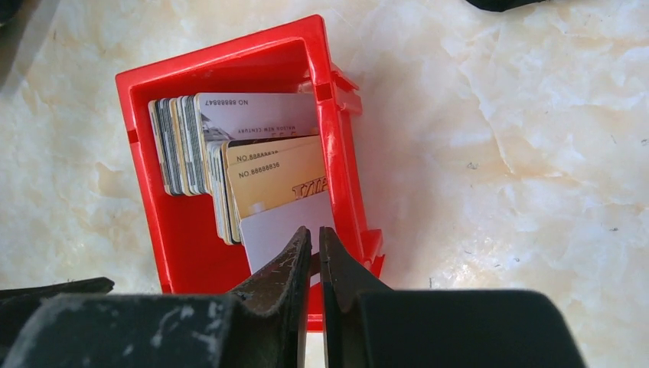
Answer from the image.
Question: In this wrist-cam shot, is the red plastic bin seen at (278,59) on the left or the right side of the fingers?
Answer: left

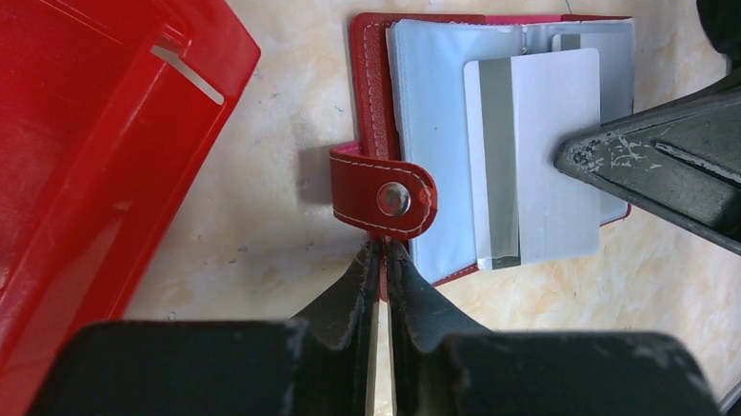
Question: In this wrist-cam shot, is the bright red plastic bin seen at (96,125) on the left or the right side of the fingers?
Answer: left

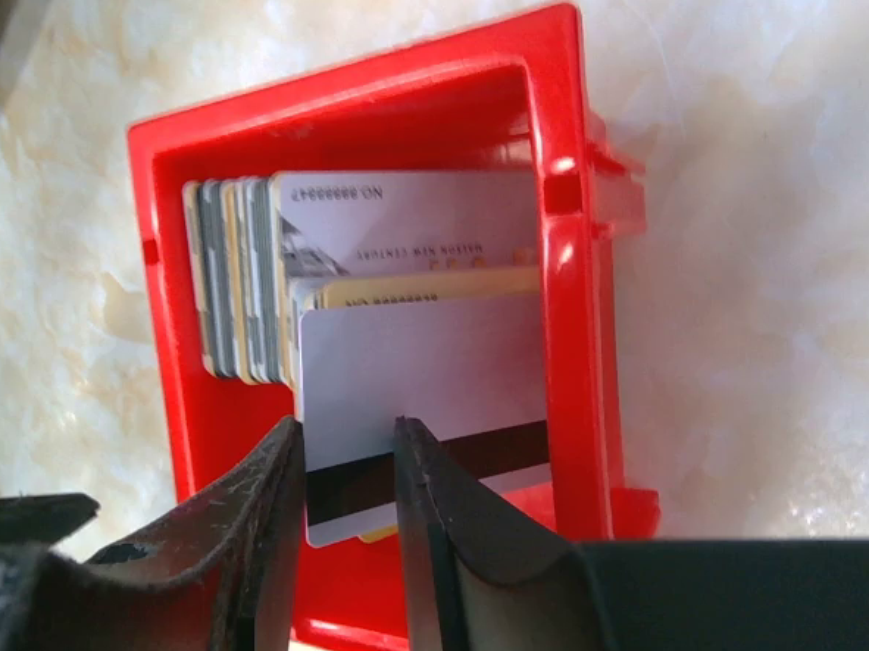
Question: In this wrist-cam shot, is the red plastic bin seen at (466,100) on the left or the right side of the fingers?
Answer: right

